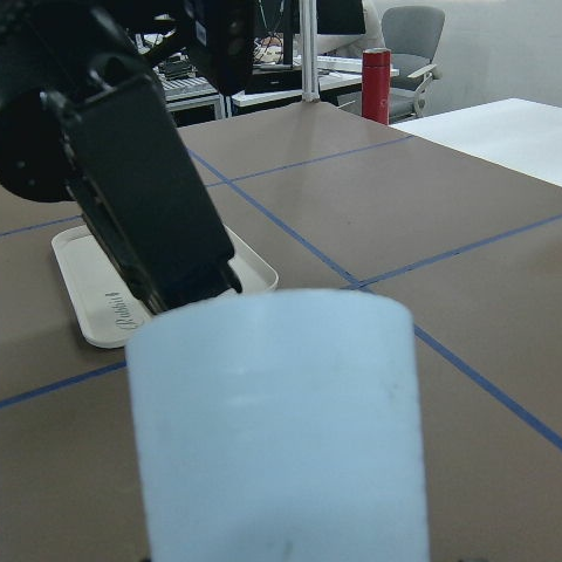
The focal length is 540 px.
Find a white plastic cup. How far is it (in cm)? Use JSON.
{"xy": [276, 410], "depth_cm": 12.0}
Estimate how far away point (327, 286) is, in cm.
61.4
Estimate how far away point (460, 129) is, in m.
1.425
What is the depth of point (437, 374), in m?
0.475
